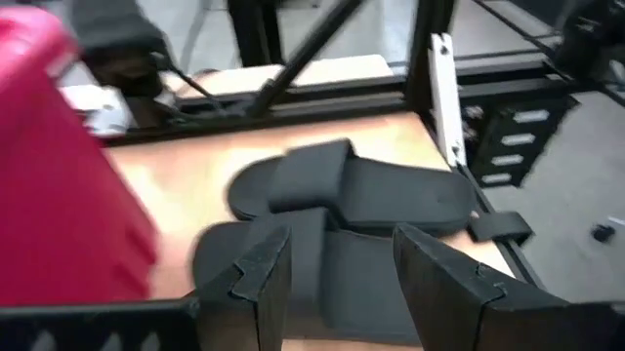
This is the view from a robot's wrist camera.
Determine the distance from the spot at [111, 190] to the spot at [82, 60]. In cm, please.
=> 19.6 centimeters
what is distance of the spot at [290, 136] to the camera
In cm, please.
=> 43.9 centimeters
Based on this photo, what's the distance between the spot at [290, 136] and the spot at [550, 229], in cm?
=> 139.3 centimeters
